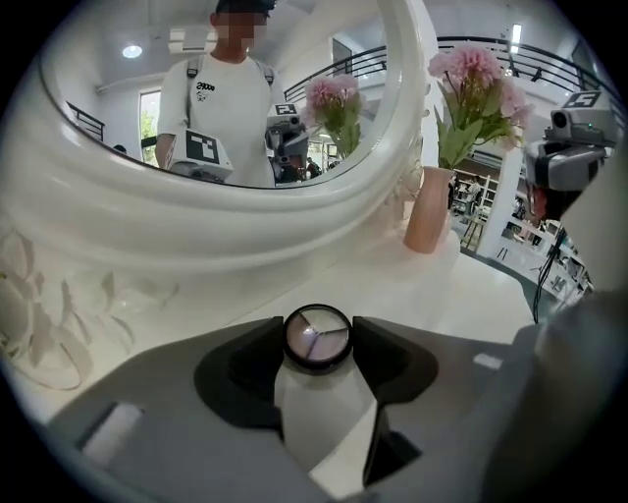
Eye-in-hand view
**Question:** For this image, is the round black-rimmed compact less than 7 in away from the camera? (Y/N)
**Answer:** Y

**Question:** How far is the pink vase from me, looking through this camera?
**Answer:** 7.3 in

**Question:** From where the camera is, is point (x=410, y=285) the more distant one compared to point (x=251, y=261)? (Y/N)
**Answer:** Y

